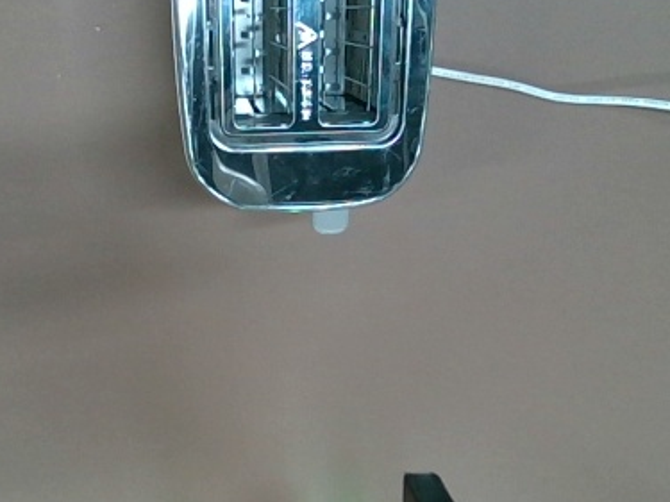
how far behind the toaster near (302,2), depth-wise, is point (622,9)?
About 222 millimetres

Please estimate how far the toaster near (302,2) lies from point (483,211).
About 320 millimetres

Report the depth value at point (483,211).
About 656 millimetres

